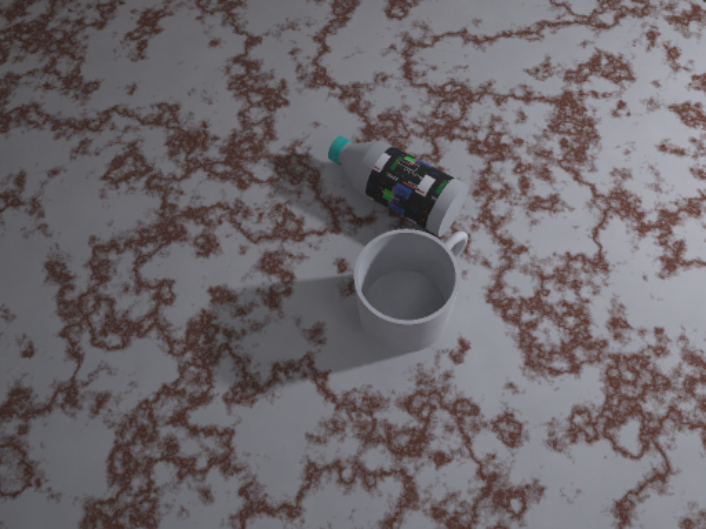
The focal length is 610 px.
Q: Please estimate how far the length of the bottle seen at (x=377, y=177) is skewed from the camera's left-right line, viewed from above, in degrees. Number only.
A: 35
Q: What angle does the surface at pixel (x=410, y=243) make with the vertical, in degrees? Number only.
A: 1
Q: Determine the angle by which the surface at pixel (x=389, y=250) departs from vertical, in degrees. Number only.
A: 1
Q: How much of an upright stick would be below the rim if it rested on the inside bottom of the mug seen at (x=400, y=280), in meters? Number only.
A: 0.08
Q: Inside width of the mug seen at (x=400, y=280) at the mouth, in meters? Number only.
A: 0.09
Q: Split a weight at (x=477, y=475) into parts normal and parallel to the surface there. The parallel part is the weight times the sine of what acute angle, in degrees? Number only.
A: 0
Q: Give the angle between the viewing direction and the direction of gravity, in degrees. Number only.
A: 27
